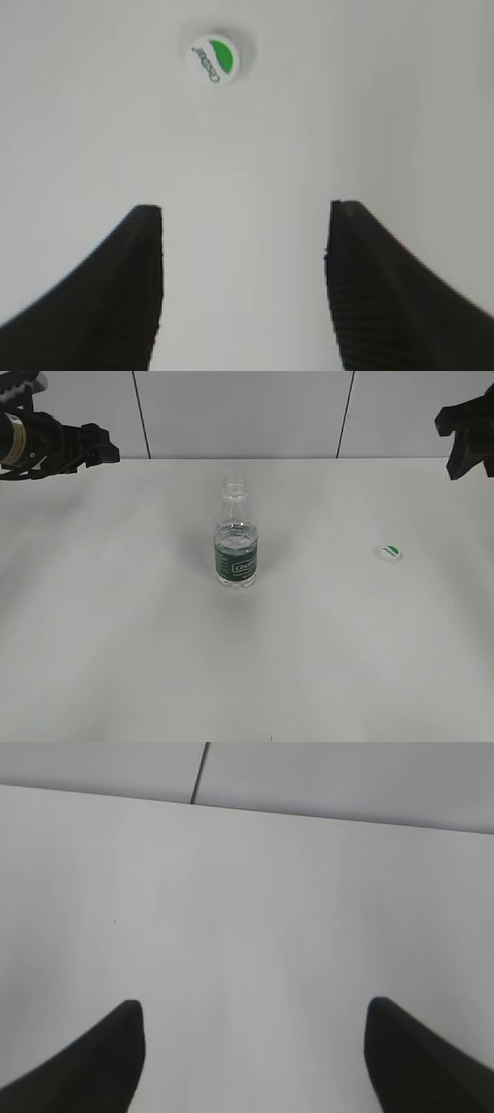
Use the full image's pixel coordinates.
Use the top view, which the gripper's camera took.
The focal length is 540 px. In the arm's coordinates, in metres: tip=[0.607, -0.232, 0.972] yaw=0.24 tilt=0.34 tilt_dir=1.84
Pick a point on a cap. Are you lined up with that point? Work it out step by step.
Cap: pixel (216, 59)
Spot straight below the gripper: (244, 147)
Error right in the image ≈ -0.014 m
Error up in the image ≈ 0.048 m
Image right, in the arm's axes = (cos(yaw), sin(yaw)) = (cos(0.24), sin(0.24)) = (0.971, 0.238)
Image up, in the arm's axes = (-sin(yaw), cos(yaw)) = (-0.238, 0.971)
Move = error right × image right + error up × image up = -0.014 × (0.971, 0.238) + 0.048 × (-0.238, 0.971) = (-0.025, 0.043) m
New position = tip + move = (0.607, -0.232) + (-0.025, 0.043) = (0.582, -0.189) m
Length of the move = √((-0.025)² + 0.043²) = 0.050 m
Lined up (within 0.02 m)? 0.050 ≥ 0.02, so no
